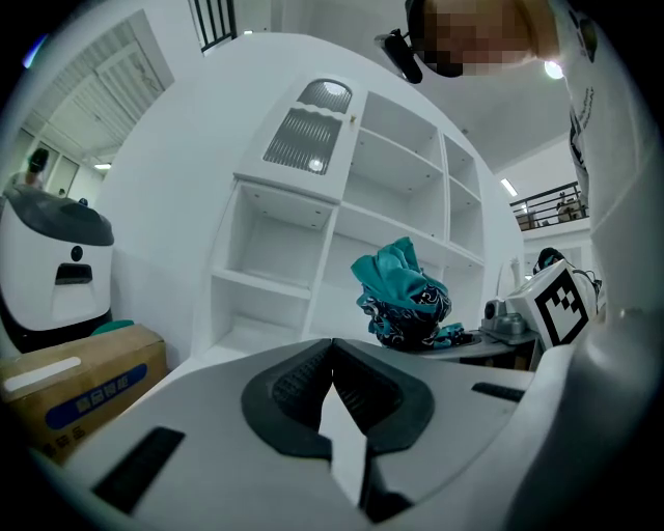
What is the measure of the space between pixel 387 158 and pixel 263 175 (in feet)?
1.669

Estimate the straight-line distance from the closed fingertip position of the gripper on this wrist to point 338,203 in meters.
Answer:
0.376

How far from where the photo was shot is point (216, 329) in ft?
1.335

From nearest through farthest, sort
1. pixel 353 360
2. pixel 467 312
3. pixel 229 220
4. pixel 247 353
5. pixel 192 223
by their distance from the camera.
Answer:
pixel 353 360, pixel 229 220, pixel 247 353, pixel 192 223, pixel 467 312

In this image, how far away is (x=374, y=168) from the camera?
25.41 inches

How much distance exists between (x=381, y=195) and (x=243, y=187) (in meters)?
0.628

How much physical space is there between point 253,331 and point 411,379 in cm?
65.4

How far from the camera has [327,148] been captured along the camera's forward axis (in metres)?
0.411

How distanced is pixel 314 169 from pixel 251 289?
19.09 inches

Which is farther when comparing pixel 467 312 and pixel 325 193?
pixel 467 312

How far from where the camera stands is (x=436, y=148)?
23.13 inches

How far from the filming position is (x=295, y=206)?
1.495 feet

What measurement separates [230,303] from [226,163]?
62.7 centimetres

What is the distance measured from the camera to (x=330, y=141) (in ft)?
1.363

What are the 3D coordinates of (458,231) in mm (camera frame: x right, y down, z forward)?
(693, -187, 723)

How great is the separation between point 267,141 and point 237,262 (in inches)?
15.70

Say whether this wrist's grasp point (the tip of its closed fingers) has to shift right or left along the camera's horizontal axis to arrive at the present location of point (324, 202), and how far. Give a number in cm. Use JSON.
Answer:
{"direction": "left", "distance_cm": 3.0}

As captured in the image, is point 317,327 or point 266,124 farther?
point 317,327

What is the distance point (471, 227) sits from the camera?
64.4 centimetres

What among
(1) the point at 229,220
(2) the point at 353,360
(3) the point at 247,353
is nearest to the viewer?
(2) the point at 353,360

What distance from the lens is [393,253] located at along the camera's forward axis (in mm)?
149

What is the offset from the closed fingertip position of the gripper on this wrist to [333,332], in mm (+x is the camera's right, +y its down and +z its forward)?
(-3, 238, 543)

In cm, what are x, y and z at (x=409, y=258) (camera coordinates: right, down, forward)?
(8.1, -0.7, 15.5)

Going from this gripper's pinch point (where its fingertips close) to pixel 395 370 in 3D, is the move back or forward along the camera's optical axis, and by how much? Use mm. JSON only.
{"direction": "back", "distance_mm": 49}

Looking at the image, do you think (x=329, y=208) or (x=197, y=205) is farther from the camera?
(x=197, y=205)

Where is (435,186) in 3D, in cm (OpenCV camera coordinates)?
(45.6, -35.3, 58.2)

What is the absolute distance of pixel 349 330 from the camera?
66.9 cm
